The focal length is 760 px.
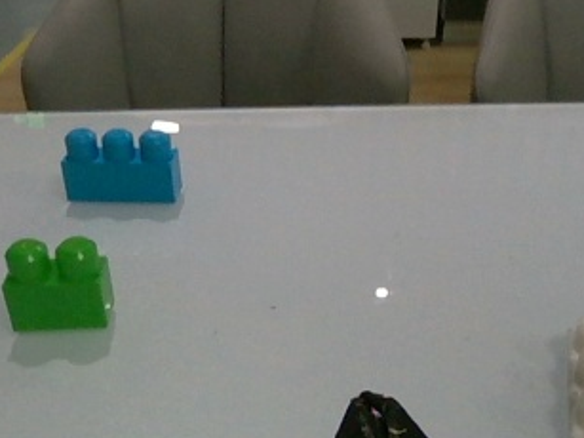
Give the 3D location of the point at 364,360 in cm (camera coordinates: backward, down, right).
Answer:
(-48.0, 9.0, 4.6)

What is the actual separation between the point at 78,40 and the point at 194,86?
153 millimetres

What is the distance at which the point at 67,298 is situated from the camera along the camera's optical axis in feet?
1.610

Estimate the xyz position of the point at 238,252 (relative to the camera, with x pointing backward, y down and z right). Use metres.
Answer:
(-0.589, 0.026, -0.041)

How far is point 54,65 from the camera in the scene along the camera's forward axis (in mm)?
947

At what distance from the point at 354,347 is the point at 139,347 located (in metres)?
0.139

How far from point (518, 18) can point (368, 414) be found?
91.2cm

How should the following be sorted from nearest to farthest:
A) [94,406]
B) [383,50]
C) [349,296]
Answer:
[94,406], [349,296], [383,50]

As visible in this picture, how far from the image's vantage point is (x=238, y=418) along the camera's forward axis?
437 millimetres

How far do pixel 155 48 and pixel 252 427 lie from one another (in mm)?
646

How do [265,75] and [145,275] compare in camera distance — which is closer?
[145,275]

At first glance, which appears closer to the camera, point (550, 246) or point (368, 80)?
point (550, 246)

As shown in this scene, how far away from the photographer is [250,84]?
96.8 cm

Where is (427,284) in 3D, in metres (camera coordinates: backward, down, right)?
(-0.553, 0.048, 0.098)

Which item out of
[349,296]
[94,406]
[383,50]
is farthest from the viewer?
[383,50]

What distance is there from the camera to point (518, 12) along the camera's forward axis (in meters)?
0.926

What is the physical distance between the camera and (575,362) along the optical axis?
18.13 inches

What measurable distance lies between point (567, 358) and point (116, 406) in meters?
0.280

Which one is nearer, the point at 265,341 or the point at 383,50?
the point at 265,341

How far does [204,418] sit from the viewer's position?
437 mm

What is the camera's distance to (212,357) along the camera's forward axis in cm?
48.4

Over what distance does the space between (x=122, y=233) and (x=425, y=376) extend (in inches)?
10.94

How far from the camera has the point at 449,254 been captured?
1.922ft
